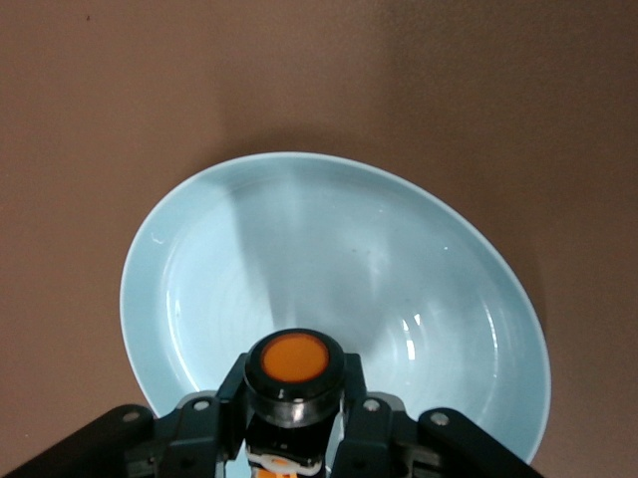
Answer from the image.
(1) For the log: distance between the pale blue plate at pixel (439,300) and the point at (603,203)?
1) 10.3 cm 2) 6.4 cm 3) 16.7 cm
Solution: 2)
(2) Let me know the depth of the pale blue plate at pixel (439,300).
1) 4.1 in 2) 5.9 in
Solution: 2)
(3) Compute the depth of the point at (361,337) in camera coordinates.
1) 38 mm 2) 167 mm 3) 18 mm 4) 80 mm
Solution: 2)
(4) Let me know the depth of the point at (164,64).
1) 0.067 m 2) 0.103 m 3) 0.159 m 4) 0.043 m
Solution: 3)
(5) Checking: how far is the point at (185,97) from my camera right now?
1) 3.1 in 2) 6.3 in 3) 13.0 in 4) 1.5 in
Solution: 2)
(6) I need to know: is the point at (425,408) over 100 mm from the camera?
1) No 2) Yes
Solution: 2)
